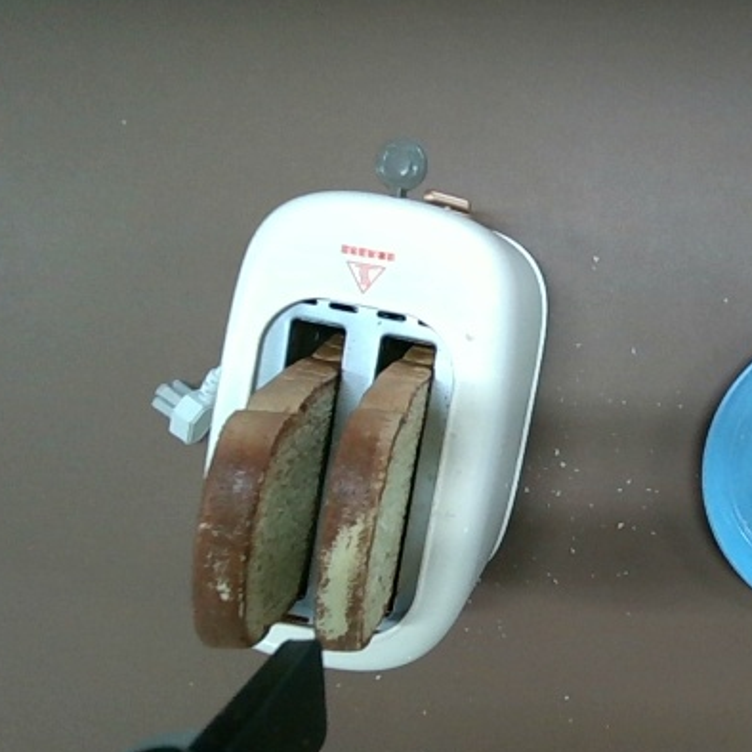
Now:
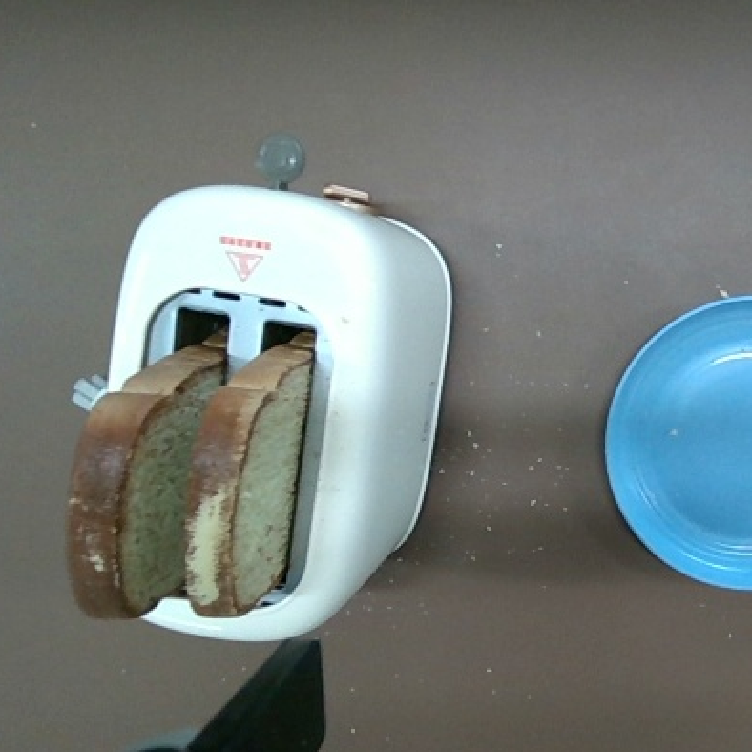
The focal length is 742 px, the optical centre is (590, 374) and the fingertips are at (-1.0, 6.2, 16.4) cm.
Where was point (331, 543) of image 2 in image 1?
[442, 570]
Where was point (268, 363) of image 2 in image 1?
[394, 382]
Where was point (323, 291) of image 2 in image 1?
[447, 305]
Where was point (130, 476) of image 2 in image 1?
[260, 500]
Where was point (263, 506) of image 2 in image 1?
[386, 533]
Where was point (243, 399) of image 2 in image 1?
[381, 423]
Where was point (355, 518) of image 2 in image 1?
[467, 544]
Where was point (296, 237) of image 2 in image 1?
[420, 248]
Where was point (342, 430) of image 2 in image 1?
[460, 453]
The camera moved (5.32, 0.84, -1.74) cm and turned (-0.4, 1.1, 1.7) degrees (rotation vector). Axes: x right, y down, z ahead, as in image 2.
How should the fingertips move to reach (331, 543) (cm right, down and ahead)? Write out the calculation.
In image 1: (442, 570)
Lens distortion: small
With the camera's turn undone = (442, 570) rotated by (0.4, -1.1, -1.7) degrees = (433, 570)
Disparity in x = 433 - 331 = 102 px
Pixels from centre = 433 - 590 = -157 px
Depth = (focal length × move right - pixels from centre × move ahead) / disparity = (742 × 5.32 - (-157) × (-1.74)) / 102 = (3947.44 - 273.18) / 102 = 3674.26 / 102 = 36.0 cm
Right of the camera = (x - centre x) × depth / focal length = (331 - 590) × 36.0 / 742 = -12.6 cm
Down from the camera = (y - centre y) × depth / focal length = (543 - 374) × 36.0 / 742 = 8.2 cm
Offset = (right, down, depth) - fingertips = (-12.6, 8.2, 36.0) - (-1.0, 6.2, 16.4) = (-11.6, 2.0, 19.6) cm
Between the fingers? no
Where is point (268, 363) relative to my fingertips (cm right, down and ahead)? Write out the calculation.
In image 1: (394, 382)
Lens distortion: small
With the camera's turn undone = (394, 382) rotated by (0.4, -1.1, -1.7) degrees = (379, 383)
Disparity in x = 379 - 268 = 111 px
Pixels from centre = 379 - 590 = -211 px
Depth = (focal length × move right - pixels from centre × move ahead) / disparity = (742 × 5.32 - (-211) × (-1.74)) / 111 = (3947.44 - 367.14) / 111 = 3580.3 / 111 = 32.3 cm
Right of the camera = (x - centre x) × depth / focal length = (268 - 590) × 32.3 / 742 = -14.0 cm
Down from the camera = (y - centre y) × depth / focal length = (363 - 374) × 32.3 / 742 = -0.5 cm
Offset = (right, down, depth) - fingertips = (-14.0, -0.5, 32.3) - (-1.0, 6.2, 16.4) = (-13.0, -6.7, 15.9) cm
Between the fingers? no
